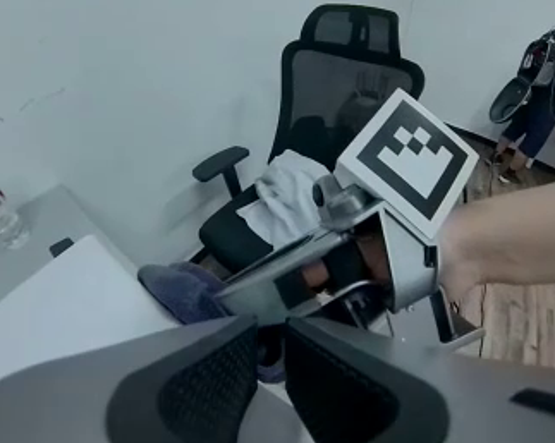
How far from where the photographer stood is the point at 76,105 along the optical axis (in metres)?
0.53

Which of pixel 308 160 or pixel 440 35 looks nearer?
pixel 308 160

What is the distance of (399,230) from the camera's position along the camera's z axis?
0.401 feet

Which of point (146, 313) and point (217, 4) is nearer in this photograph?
point (146, 313)

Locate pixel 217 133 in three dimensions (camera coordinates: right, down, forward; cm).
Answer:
(-25.0, -36.6, 102.1)

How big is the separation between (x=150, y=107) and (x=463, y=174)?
84.4cm

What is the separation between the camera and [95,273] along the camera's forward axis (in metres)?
0.13

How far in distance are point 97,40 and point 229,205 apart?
0.72m

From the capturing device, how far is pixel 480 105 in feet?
7.64

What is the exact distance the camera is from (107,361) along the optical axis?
0.222 ft

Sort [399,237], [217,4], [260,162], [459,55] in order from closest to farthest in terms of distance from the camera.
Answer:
[399,237], [217,4], [260,162], [459,55]

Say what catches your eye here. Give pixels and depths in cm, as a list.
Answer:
- white microwave [48,313]: 11.2 cm
- dark blue-grey cloth [181,291]: 13.7 cm

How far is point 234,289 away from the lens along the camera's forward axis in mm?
138

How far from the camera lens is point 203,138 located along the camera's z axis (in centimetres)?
97.2

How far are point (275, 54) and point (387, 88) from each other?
2.026 feet

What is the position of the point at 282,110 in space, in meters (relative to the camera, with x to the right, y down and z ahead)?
(0.022, -0.460, 1.017)

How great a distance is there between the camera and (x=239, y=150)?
991mm

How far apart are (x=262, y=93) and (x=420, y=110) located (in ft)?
3.79
